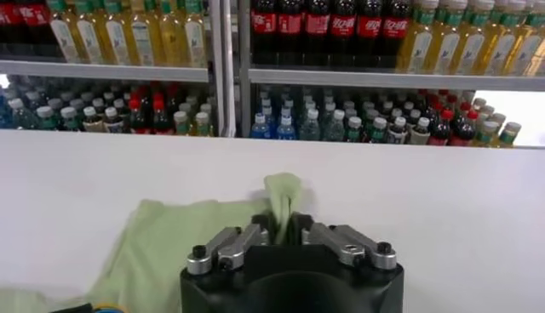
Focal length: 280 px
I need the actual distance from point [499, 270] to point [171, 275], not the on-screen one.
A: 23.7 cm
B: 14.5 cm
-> A: 23.7 cm
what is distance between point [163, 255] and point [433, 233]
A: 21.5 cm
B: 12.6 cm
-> A: 21.5 cm
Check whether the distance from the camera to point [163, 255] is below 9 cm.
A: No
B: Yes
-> A: No
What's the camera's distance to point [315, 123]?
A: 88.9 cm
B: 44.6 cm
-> A: 88.9 cm
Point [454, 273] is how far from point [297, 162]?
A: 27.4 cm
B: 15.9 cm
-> B: 15.9 cm
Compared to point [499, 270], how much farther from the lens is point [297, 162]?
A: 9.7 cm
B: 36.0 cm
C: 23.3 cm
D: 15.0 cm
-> A: 9.7 cm
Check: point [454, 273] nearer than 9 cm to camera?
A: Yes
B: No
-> B: No
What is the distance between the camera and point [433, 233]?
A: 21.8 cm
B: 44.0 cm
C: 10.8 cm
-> A: 21.8 cm
